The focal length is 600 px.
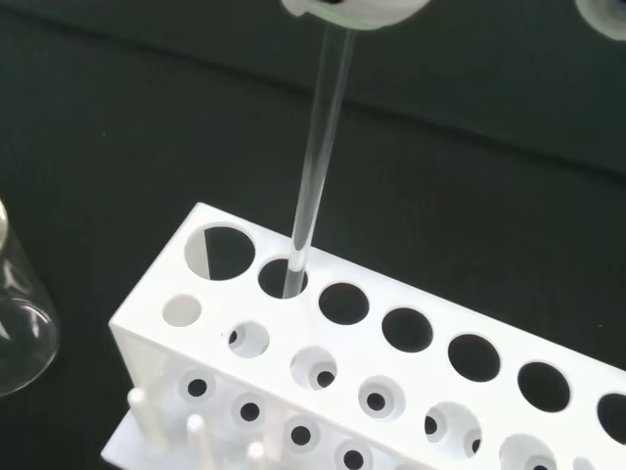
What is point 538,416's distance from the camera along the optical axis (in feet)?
0.790

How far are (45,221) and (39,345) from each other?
97 millimetres

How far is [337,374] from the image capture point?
0.245 metres

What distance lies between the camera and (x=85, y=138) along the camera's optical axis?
420 millimetres

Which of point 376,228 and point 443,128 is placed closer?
point 376,228

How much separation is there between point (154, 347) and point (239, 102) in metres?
0.253

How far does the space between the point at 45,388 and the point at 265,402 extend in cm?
13.8

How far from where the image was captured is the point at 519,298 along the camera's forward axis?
1.215ft

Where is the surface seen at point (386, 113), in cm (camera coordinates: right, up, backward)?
(5.5, 9.5, -46.2)

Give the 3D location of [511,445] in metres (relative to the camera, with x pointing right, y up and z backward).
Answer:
(0.079, -0.084, -0.243)

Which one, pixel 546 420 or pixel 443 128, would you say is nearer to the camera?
pixel 546 420

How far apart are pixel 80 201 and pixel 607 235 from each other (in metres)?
0.349

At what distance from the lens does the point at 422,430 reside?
234 millimetres

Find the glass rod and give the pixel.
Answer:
(315, 165)

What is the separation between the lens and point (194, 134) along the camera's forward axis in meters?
0.431

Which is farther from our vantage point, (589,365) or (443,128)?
(443,128)

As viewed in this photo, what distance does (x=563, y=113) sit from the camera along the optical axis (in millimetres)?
477

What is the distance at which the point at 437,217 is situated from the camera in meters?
0.404
